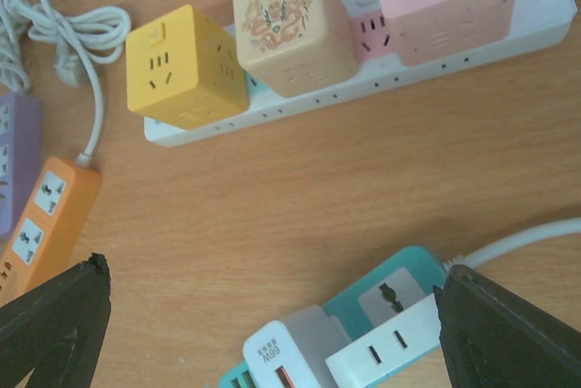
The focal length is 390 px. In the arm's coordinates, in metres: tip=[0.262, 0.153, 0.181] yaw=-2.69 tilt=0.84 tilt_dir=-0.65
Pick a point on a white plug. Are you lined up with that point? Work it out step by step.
White plug: at (409, 335)
Going straight down, the gripper lands at: (389, 269)
Offset right in the image ≈ 0.016 m
Offset up in the image ≈ -0.024 m
Image right, in the arm's axes = (cos(yaw), sin(yaw)) = (cos(-2.69), sin(-2.69)) = (-0.900, -0.436)
Image up, in the arm's axes = (-sin(yaw), cos(yaw)) = (0.436, -0.900)
Move = offset right * image right + offset up * image up = 0.016 * (-0.900, -0.436) + (-0.024) * (0.436, -0.900) = (-0.025, 0.015) m
Target = tip + move = (0.262, 0.153) + (-0.025, 0.015) = (0.237, 0.168) m
Distance to move = sqrt((-0.025)^2 + 0.015^2) = 0.029 m
Lined up (within 0.02 m)? 0.029 >= 0.02, so no
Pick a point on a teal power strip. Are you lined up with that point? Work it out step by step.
Teal power strip: at (407, 278)
Going straight down, the gripper lands at: (389, 269)
Offset right in the image ≈ 0.009 m
Offset up in the image ≈ -0.004 m
Image right, in the arm's axes = (cos(yaw), sin(yaw)) = (cos(-2.69), sin(-2.69)) = (-0.900, -0.436)
Image up, in the arm's axes = (-sin(yaw), cos(yaw)) = (0.436, -0.900)
Move = offset right * image right + offset up * image up = 0.009 * (-0.900, -0.436) + (-0.004) * (0.436, -0.900) = (-0.010, 0.000) m
Target = tip + move = (0.262, 0.153) + (-0.010, 0.000) = (0.252, 0.153) m
Distance to move = sqrt((-0.010)^2 + 0.000^2) = 0.010 m
Lined up (within 0.02 m)? 0.010 < 0.02, so yes
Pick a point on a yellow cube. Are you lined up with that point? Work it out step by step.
Yellow cube: at (185, 74)
Going straight down, the gripper lands at: (389, 269)
Offset right in the image ≈ -0.101 m
Offset up in the image ≈ 0.113 m
Image right, in the arm's axes = (cos(yaw), sin(yaw)) = (cos(-2.69), sin(-2.69)) = (-0.900, -0.436)
Image up, in the arm's axes = (-sin(yaw), cos(yaw)) = (0.436, -0.900)
Move = offset right * image right + offset up * image up = -0.101 * (-0.900, -0.436) + 0.113 * (0.436, -0.900) = (0.140, -0.058) m
Target = tip + move = (0.262, 0.153) + (0.140, -0.058) = (0.402, 0.095) m
Distance to move = sqrt(0.140^2 + (-0.058)^2) = 0.152 m
Lined up (within 0.02 m)? 0.152 >= 0.02, so no
